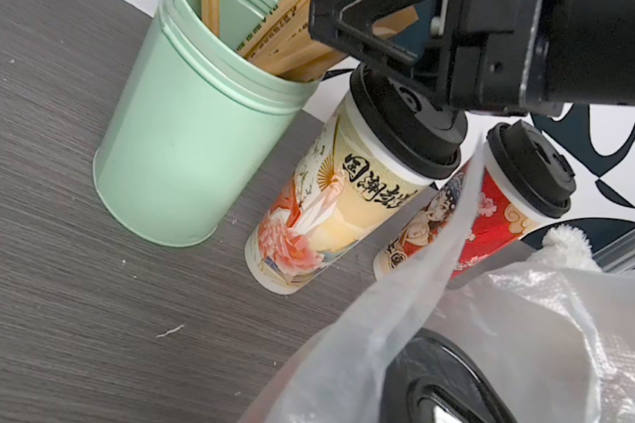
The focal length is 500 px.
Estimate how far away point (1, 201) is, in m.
0.315
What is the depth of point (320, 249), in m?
0.362
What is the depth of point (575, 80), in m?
0.167
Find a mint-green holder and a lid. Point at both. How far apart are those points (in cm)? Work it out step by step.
Mint-green holder: pixel (205, 113), depth ~ 28.5 cm
Lid: pixel (527, 156), depth ~ 38.1 cm
Difference across the image ~ 23.0 cm
Depth difference = 38.1 - 28.5 = 9.6 cm
Distance = sqrt(difference across the image**2 + depth difference**2) = sqrt(23.0**2 + 9.6**2) = 24.9 cm
